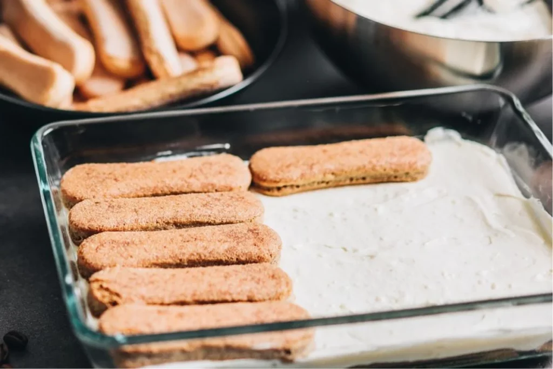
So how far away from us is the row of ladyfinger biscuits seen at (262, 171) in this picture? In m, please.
0.613

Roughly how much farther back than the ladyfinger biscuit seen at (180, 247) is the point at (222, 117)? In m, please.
0.090

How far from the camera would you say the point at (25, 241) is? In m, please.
0.613

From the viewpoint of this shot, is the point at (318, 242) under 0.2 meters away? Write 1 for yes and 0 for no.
0

